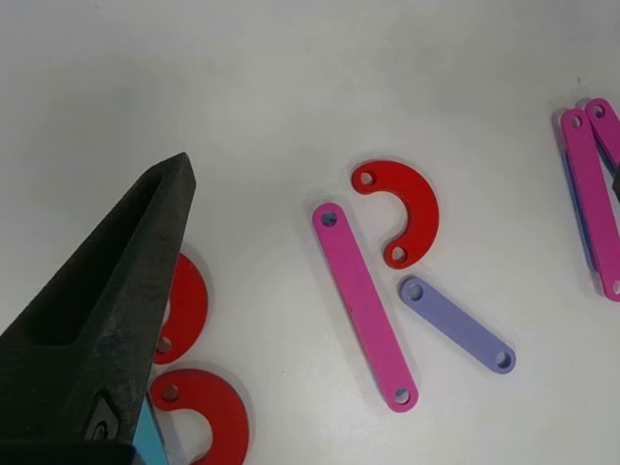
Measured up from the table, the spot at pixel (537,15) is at 0 cm.
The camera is 33 cm above the table.
